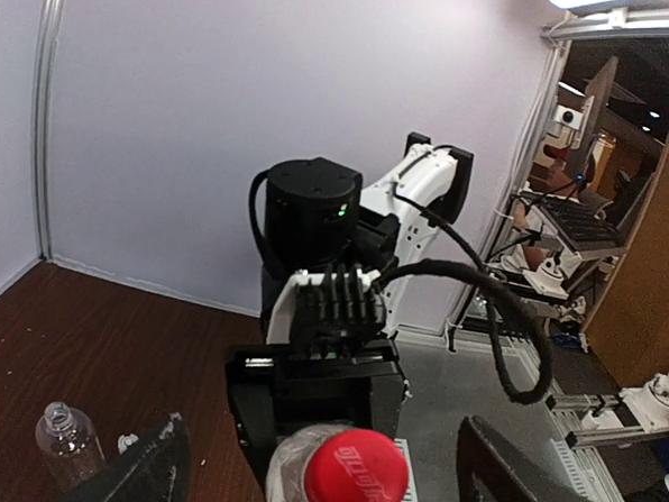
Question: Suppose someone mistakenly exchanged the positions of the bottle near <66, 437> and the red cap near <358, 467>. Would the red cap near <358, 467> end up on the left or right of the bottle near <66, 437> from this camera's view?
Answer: Left.

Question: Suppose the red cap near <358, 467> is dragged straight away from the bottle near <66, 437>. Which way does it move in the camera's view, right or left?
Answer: Right.

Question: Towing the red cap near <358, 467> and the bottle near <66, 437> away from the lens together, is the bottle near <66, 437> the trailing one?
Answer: No.

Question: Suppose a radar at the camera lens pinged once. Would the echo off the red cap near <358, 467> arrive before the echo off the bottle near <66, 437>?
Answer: Yes.

